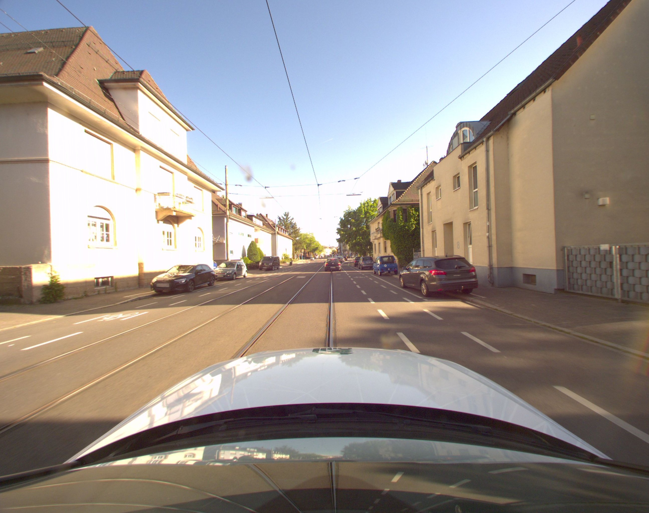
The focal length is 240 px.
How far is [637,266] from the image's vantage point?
6206mm

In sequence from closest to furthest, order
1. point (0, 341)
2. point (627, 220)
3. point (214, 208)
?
1. point (0, 341)
2. point (627, 220)
3. point (214, 208)

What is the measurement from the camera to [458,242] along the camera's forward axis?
13.3 m

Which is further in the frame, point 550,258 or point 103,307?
point 103,307

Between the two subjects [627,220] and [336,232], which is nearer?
[627,220]

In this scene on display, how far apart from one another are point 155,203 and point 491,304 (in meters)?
18.3

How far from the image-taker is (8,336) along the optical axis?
229 inches

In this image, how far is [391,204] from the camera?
25998mm

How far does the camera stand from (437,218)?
15.8 m

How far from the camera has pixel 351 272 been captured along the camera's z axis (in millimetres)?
23104

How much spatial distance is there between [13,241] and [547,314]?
18.8 metres

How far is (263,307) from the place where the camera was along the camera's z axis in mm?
7526

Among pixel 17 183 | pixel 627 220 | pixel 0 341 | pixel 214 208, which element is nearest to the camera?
pixel 0 341

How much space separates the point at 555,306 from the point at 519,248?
397cm

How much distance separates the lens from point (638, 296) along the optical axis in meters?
6.22

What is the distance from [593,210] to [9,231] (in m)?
22.1

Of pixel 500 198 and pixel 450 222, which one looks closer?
pixel 500 198

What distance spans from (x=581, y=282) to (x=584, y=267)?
0.48 m

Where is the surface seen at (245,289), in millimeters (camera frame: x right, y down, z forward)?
(-4142, 1712, 12089)

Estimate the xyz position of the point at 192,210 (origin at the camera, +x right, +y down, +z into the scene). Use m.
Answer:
(-9.86, -3.15, 17.49)

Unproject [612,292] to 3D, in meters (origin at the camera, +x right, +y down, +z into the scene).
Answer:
(7.90, 1.02, 6.76)

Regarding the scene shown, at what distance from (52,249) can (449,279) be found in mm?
15569

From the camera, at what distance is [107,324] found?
6.30 meters
